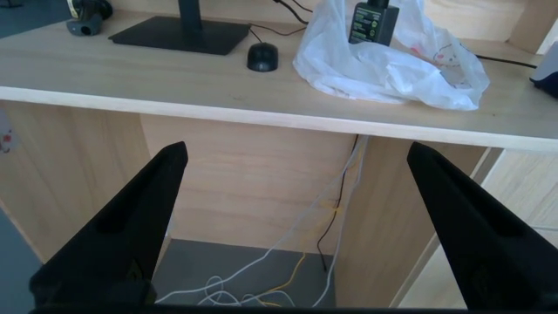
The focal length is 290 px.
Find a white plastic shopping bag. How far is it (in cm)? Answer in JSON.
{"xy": [431, 72], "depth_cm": 31.8}
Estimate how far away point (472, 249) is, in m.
0.086
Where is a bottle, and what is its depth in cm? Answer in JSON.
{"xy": [375, 17], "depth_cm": 42.0}
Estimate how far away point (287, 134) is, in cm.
90.1
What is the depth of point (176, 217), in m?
1.219
